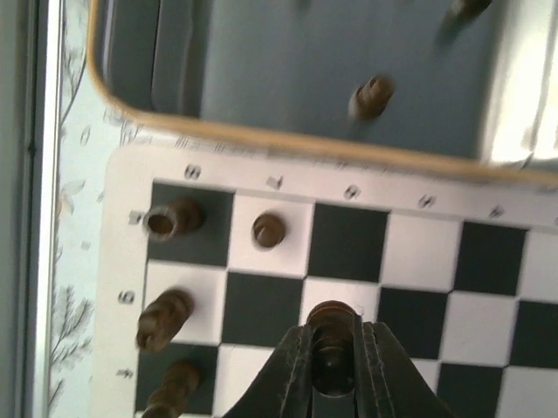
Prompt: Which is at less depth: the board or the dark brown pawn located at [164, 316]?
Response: The dark brown pawn.

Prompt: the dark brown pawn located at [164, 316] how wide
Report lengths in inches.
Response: 0.6 in.

